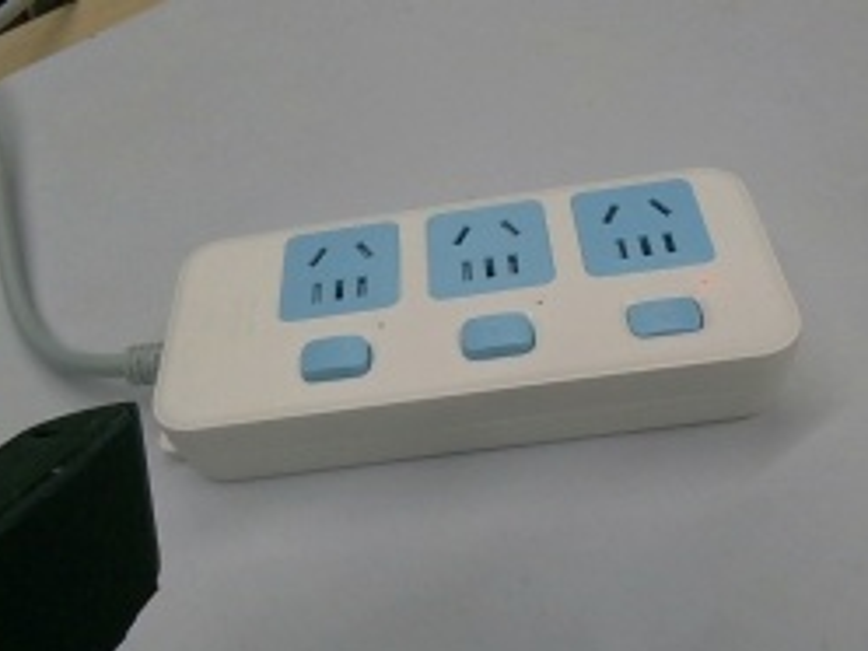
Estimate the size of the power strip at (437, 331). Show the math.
Physical span: about 16.4 cm
Edge pixels: (163, 370), (784, 284)
Apparent span = sqrt((784 - 163)^2 + (370 - 284)^2) = 627 px
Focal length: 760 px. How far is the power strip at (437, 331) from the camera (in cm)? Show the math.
Distance = focal length * physical span / apparent span = 760 * 16.4 / 627 = 19.9 cm
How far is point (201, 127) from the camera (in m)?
0.316
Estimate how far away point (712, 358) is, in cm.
18.2
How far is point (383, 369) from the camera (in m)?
0.194
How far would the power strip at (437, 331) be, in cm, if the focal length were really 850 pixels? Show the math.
Distance = focal length * physical span / apparent span = 850 * 16.4 / 627 = 22.2 cm
